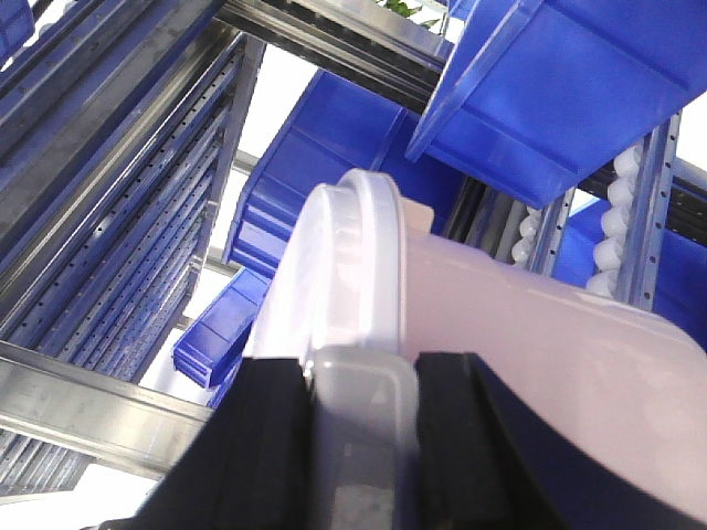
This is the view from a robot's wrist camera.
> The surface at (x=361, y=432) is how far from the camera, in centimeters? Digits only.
8.9
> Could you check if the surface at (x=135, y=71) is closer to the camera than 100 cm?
yes
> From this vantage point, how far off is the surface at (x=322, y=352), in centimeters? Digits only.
10.0
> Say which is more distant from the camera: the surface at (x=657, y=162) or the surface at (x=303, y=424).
surface at (x=657, y=162)
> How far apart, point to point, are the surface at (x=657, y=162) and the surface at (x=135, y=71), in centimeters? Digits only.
49.2
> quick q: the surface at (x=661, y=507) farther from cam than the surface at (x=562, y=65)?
no
